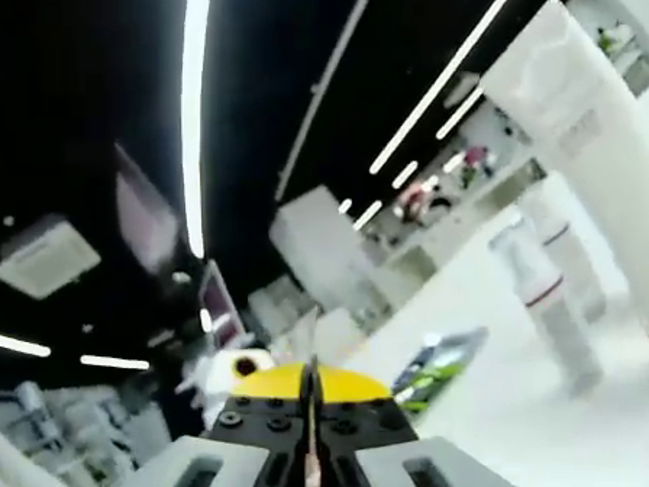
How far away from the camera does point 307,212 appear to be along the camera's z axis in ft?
16.153

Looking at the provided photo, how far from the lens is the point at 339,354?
82.94 inches

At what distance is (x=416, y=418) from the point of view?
254 mm

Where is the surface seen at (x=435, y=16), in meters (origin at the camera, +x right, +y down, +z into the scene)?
(1.361, -2.711, 2.791)

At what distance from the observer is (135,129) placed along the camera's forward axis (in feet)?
6.878

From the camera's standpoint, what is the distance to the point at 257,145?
3545 mm

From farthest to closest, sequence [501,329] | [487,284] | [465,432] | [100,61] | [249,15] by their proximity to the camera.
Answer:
[249,15] > [100,61] > [487,284] > [501,329] > [465,432]

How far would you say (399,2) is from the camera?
2.406m

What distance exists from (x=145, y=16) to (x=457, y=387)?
7.666 feet

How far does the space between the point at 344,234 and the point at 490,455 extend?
4669 mm

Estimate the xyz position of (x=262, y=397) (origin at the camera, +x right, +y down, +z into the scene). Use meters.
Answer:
(-0.019, 0.048, 0.085)

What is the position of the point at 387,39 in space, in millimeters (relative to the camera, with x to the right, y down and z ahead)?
(738, -2314, 2910)

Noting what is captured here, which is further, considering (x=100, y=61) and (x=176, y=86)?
(x=176, y=86)

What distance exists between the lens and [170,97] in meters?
2.077

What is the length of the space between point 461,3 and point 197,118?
3.435m

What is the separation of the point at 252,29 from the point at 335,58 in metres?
0.979

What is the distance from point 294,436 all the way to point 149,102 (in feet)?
8.629

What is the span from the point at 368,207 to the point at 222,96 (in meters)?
3.396

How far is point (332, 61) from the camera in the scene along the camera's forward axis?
109.12 inches

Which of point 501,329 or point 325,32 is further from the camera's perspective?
point 325,32

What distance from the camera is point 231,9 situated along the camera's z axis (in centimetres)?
177.8

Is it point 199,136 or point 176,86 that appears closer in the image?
point 176,86

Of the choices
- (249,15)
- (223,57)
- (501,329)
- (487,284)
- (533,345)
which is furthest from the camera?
(223,57)
